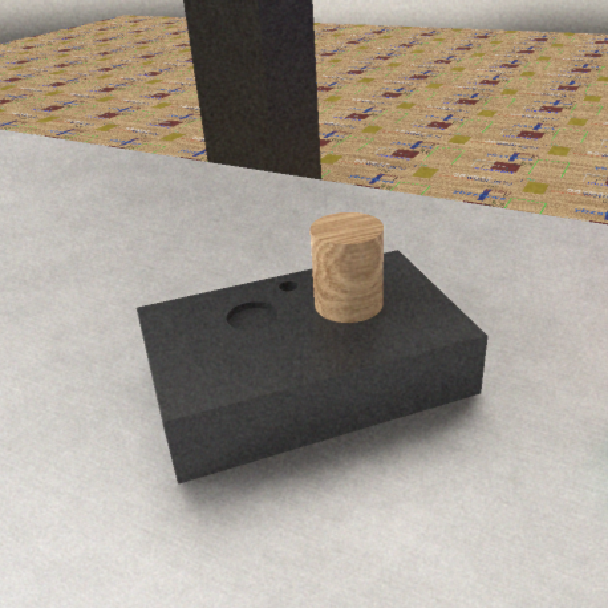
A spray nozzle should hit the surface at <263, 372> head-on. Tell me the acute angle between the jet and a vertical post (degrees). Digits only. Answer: 0
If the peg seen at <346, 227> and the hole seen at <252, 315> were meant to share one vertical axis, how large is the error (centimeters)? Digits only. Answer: 5
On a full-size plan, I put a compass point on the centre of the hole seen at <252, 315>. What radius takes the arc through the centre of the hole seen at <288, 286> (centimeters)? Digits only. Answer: 3
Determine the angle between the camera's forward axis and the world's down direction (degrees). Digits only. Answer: 58
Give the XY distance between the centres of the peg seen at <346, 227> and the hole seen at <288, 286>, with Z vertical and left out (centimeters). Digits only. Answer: 3
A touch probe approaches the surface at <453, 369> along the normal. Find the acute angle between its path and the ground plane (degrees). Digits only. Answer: 0
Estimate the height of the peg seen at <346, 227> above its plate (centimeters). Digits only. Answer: 4
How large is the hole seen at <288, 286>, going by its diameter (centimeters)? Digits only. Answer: 1
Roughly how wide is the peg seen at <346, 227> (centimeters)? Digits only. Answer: 3
